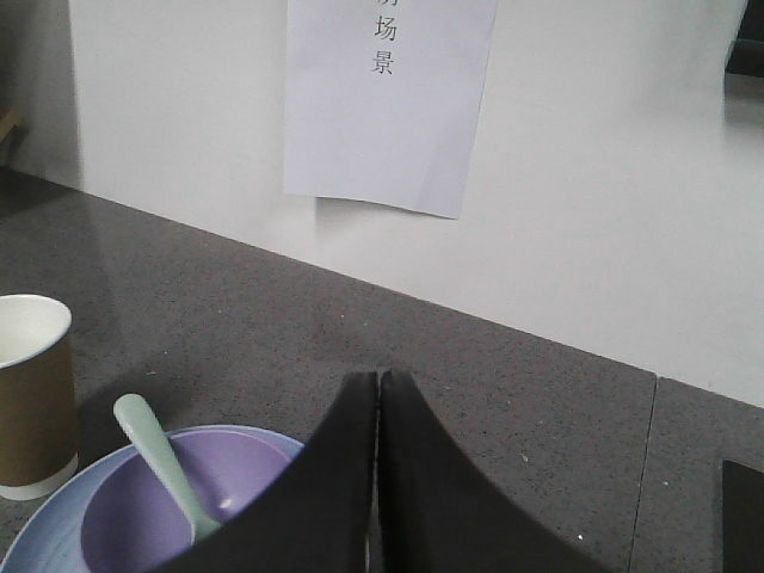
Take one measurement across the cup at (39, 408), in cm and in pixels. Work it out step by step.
Actual size ≈ 14.5 cm
Edge pixels: (39, 295), (39, 497)
Size in the image = 497 − 295 = 202 px
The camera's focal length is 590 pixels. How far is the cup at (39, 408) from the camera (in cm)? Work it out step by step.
Distance = focal length × actual size / size in the image = 590 × 14.5 / 202 = 42.4 cm
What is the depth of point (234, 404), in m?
0.53
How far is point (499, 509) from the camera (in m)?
0.07
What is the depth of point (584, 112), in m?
0.55
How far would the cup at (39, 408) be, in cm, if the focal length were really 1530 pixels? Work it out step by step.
Distance = focal length × actual size / size in the image = 1530 × 14.5 / 202 = 109.8 cm
